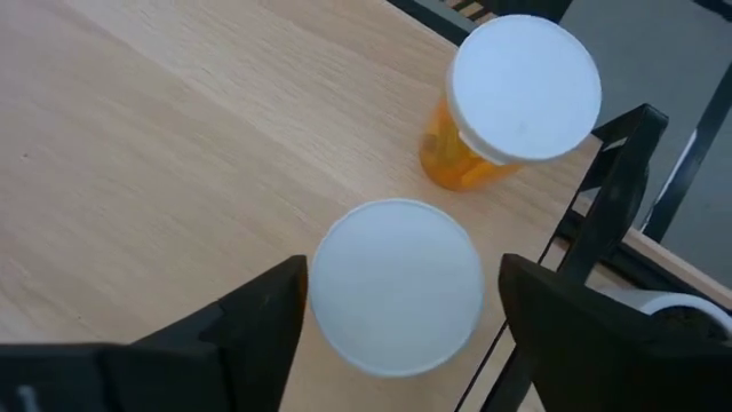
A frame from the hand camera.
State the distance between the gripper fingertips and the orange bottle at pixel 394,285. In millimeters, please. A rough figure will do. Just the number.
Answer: 16
